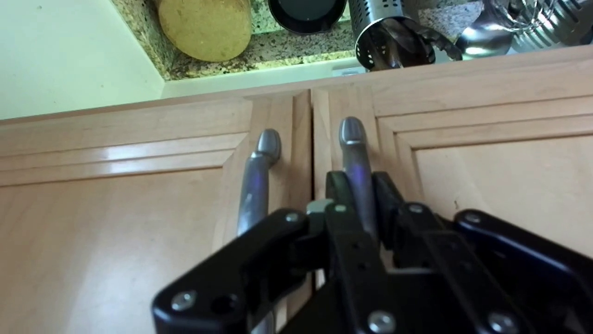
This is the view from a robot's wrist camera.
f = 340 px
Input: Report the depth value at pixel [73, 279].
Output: 197 millimetres from the camera.
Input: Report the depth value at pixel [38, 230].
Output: 219 millimetres from the camera.
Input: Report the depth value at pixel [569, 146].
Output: 187 millimetres from the camera.
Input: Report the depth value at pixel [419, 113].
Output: 209 millimetres from the camera.
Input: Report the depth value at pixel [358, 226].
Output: 115 millimetres from the camera.
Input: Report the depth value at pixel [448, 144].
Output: 198 millimetres from the camera.
